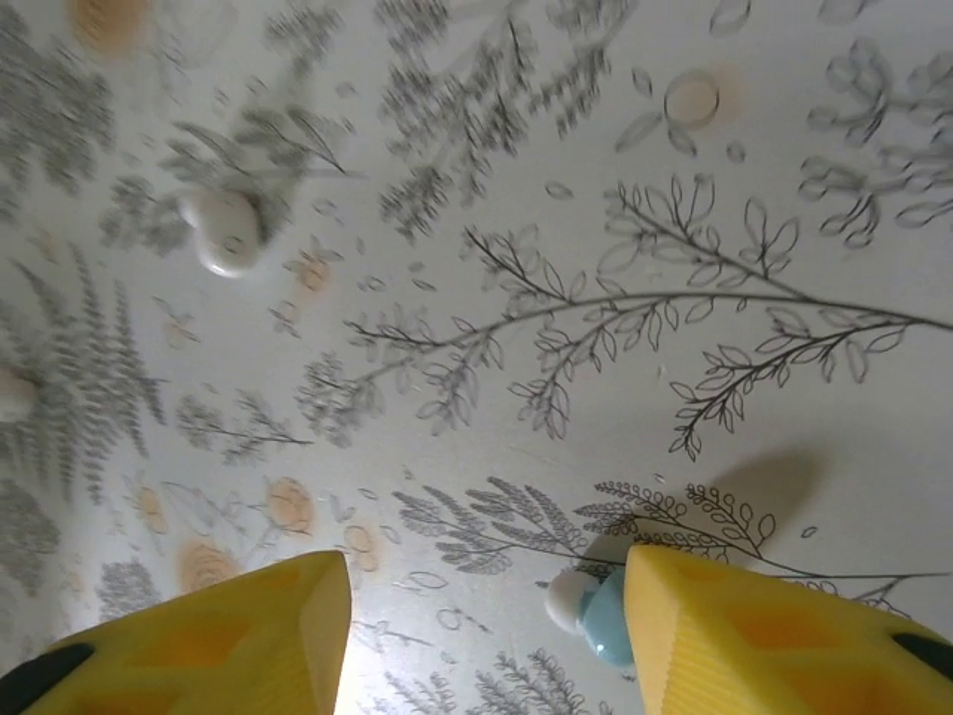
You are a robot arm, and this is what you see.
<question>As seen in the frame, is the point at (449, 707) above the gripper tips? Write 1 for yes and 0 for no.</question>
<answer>0</answer>
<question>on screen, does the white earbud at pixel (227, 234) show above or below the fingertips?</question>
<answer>above</answer>
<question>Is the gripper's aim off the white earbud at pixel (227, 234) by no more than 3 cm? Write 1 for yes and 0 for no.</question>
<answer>0</answer>
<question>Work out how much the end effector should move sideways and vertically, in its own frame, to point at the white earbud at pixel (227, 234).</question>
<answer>6.4 cm to the left, then 3.8 cm up</answer>
